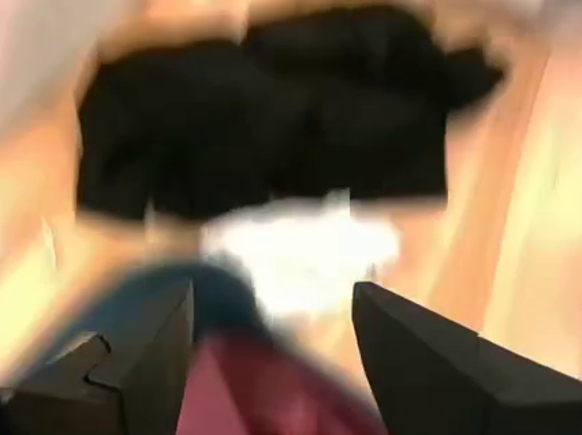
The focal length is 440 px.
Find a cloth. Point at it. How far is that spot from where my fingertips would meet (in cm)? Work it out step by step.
Where the fingertips would meet: pixel (274, 298), depth: about 11.0 cm
Cloth: pixel (298, 113), depth: about 31.8 cm
Forward = object depth - fingertip depth = 31.8 - 11.0 = 20.8 cm
Right of the fingertips: about 3.7 cm
Down from the fingertips: about -9.6 cm
Total distance = sqrt(forward^2 + right^2 + down^2) = sqrt(20.8^2 + 3.7^2 + (-9.6)^2) = 23.2 cm
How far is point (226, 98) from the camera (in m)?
0.341
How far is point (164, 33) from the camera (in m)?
0.423
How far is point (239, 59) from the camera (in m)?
0.371
